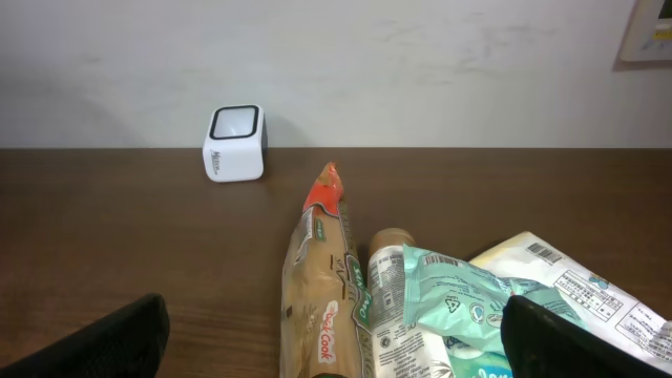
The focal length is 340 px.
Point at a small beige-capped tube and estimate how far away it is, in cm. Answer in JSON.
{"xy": [391, 267], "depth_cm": 28.1}
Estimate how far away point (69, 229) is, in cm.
44.9
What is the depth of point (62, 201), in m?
0.518
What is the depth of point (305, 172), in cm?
55.7
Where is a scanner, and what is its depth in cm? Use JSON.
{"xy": [233, 142], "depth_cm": 51.8}
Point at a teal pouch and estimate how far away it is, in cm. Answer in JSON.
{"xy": [461, 305], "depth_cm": 22.0}
